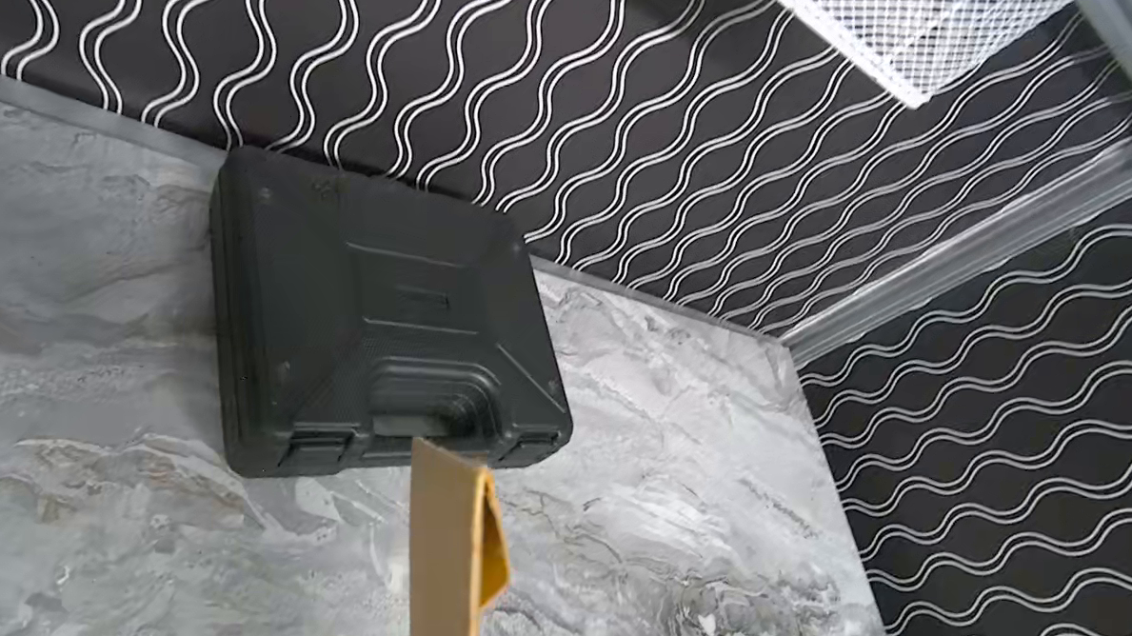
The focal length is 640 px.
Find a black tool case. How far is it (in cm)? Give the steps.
Location: (376, 292)
Edge pixels: (385, 180), (396, 463)
Apparent size = sqrt((396 - 385)**2 + (463 - 180)**2) = 283 px
Physical size ~ 18.5 cm
Depth = focal length * physical size / apparent size = 640 * 18.5 / 283 = 41.8 cm
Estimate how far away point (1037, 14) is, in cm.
30.9
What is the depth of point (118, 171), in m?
0.407
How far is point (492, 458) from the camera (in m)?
0.441
